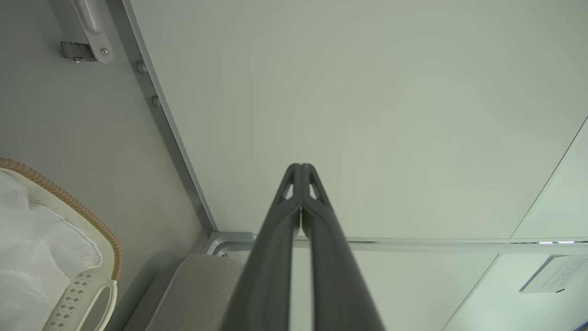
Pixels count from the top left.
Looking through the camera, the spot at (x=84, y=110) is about 47.3 cm away.
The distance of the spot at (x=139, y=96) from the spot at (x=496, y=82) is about 90.6 cm.
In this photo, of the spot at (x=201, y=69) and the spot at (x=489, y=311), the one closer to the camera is the spot at (x=201, y=69).
